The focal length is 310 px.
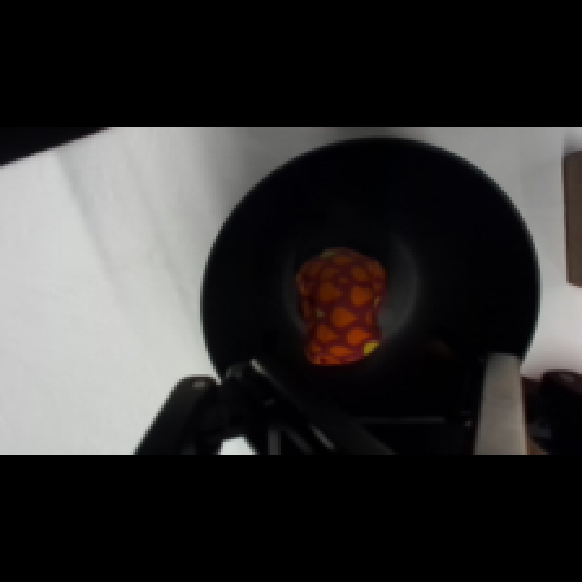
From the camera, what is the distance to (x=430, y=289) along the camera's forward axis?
0.215 m

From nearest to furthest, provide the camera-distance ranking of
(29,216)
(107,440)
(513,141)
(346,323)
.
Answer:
1. (346,323)
2. (513,141)
3. (29,216)
4. (107,440)

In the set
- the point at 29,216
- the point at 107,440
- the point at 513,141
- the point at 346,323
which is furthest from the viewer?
the point at 107,440

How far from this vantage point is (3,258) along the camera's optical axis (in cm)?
22.7

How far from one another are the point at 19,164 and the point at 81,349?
13.5 centimetres

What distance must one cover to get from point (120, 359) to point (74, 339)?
0.038 m

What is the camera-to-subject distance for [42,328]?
0.784ft

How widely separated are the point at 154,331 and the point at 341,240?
0.503ft

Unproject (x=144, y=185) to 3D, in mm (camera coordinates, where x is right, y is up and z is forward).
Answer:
(-100, 74, 212)

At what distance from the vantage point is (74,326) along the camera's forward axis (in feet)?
0.780

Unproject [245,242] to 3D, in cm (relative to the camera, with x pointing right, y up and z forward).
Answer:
(-2.6, 3.0, 17.8)

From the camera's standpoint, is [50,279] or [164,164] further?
[50,279]

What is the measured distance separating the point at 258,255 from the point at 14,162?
178 millimetres

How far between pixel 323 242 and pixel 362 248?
0.027m

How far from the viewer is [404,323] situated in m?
0.224

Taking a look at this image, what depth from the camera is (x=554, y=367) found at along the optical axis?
0.232 meters

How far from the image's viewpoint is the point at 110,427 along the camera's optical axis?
0.845ft

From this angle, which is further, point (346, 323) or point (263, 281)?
point (263, 281)

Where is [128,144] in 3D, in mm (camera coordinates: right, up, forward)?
(-107, 99, 206)

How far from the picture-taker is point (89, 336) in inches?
9.42

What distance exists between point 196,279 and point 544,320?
25.1cm

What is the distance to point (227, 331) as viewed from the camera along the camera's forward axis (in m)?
0.182

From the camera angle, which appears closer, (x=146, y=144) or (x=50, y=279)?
(x=146, y=144)
